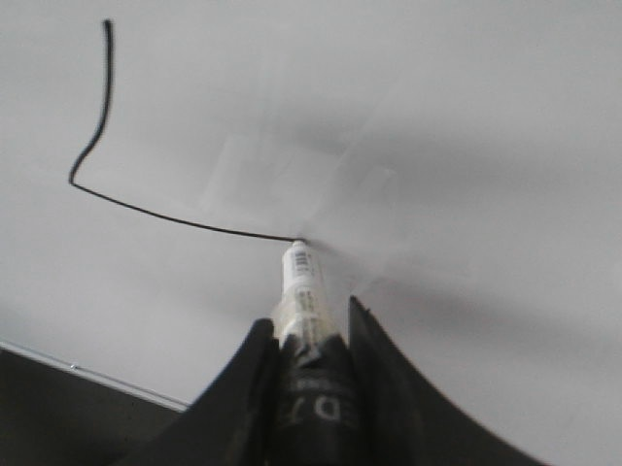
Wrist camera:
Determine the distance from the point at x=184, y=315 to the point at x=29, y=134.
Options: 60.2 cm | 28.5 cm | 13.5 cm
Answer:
13.5 cm
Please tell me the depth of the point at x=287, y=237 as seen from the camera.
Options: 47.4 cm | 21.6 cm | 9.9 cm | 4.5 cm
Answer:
21.6 cm
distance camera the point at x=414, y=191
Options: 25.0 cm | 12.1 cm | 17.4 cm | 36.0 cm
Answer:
17.4 cm
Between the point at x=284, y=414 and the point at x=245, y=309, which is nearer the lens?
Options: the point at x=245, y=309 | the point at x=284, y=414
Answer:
the point at x=284, y=414
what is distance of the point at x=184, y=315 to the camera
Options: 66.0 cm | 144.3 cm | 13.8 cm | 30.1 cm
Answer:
30.1 cm
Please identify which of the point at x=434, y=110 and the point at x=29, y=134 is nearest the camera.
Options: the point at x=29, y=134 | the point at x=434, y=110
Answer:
the point at x=434, y=110
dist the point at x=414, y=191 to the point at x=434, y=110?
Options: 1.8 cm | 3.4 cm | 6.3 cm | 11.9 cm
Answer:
3.4 cm
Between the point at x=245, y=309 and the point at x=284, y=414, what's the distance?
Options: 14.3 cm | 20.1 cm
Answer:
20.1 cm
